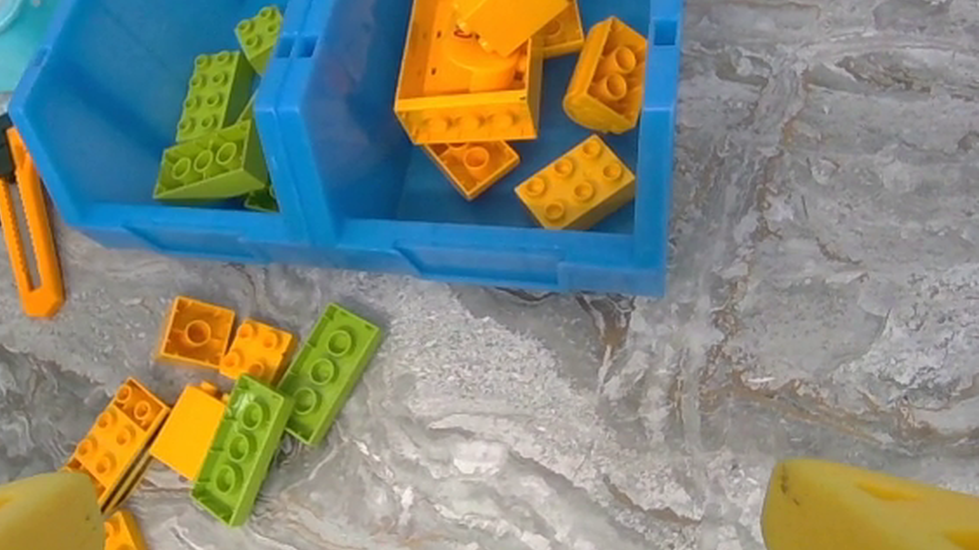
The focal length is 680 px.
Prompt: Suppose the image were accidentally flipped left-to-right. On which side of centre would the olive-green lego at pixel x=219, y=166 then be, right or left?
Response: Right

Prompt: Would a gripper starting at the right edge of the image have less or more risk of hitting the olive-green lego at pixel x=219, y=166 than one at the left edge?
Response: Less

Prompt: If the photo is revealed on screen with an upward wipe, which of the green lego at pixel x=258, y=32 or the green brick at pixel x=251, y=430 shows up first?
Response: The green brick

